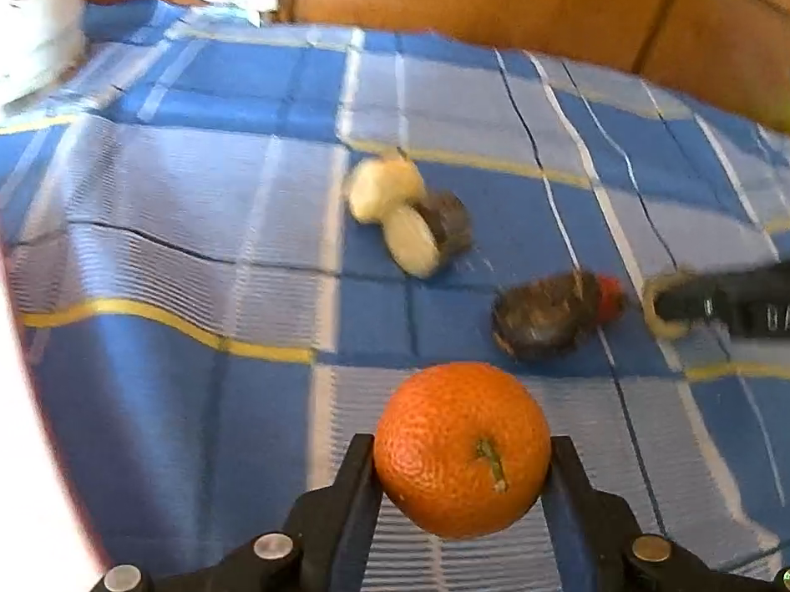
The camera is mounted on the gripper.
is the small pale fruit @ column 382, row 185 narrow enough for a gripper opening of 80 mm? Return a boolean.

True

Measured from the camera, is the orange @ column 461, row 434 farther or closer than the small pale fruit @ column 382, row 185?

Closer

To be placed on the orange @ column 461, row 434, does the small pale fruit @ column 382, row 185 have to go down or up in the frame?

Down

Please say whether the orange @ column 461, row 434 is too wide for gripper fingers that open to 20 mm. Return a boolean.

True

